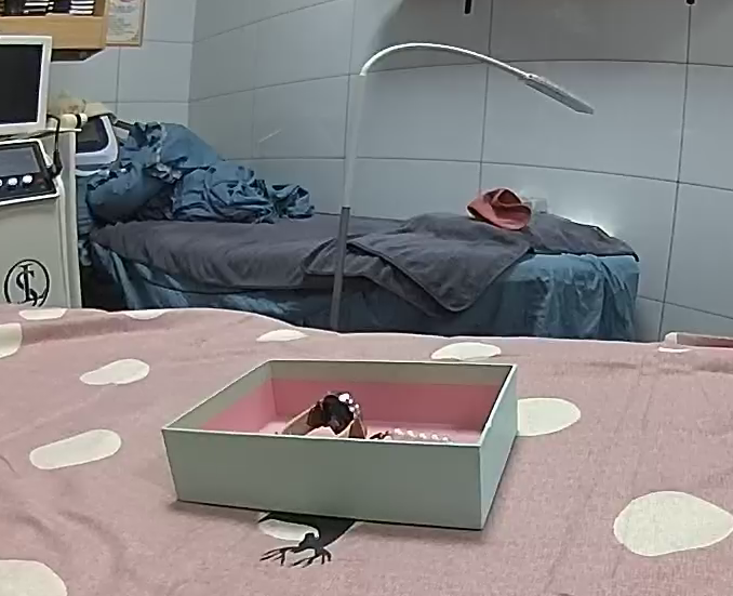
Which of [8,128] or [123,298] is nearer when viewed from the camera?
[8,128]

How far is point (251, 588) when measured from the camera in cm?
29.5

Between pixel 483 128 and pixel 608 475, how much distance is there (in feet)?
5.328

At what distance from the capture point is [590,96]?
63.29 inches

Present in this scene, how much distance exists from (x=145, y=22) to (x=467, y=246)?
97.10 inches

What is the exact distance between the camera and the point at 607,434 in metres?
0.438

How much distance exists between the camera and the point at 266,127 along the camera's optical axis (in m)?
2.646

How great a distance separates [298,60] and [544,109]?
3.687ft

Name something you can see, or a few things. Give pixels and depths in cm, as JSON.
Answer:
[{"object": "dark round watch", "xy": [337, 412], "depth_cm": 46.2}]

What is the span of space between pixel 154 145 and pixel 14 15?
67.4cm

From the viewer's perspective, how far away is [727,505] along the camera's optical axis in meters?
0.319

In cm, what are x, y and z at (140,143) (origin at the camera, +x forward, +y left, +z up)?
(218.8, 79.2, 55.6)

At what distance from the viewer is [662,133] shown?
1.475 m

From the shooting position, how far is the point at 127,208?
6.898ft

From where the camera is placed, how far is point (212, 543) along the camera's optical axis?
13.49 inches

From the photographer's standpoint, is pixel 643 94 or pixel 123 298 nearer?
pixel 643 94

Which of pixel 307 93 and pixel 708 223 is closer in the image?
pixel 708 223

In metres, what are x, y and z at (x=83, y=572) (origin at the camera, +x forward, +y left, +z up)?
(0.303, 0.153, -0.135)
